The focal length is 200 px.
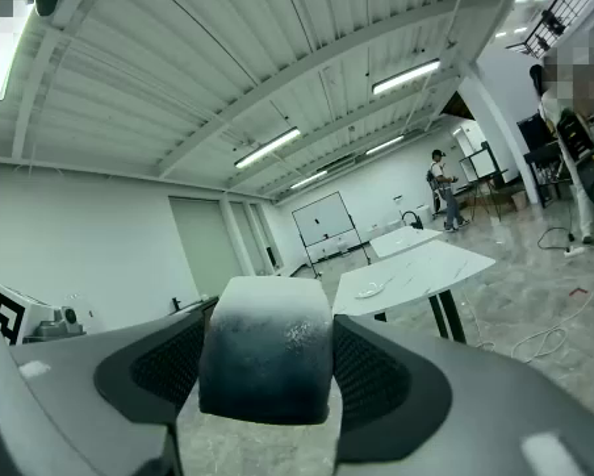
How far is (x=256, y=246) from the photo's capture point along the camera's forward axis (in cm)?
478.3

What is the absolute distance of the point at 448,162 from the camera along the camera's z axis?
4.37 m

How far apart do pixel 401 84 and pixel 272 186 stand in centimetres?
362.9

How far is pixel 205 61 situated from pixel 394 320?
3126mm

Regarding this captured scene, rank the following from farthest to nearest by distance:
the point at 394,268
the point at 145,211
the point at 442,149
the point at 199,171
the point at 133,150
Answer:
the point at 442,149
the point at 199,171
the point at 145,211
the point at 133,150
the point at 394,268

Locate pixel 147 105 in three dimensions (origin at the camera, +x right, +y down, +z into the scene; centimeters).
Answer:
(-152.3, -135.9, 143.9)

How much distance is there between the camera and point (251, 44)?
1.33 metres

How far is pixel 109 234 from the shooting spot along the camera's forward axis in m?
1.77

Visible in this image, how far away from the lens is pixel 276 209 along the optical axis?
17.160 feet

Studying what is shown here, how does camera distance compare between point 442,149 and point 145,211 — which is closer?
point 145,211

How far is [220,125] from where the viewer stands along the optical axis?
2.07 metres

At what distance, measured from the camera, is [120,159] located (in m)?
1.89

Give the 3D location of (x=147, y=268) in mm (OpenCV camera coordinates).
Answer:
(-1918, 442, 2152)

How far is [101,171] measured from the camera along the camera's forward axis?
5.332ft

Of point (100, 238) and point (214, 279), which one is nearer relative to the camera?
point (100, 238)

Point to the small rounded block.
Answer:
(264,337)

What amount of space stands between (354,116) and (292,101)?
155.1 centimetres

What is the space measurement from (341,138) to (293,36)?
3107 millimetres
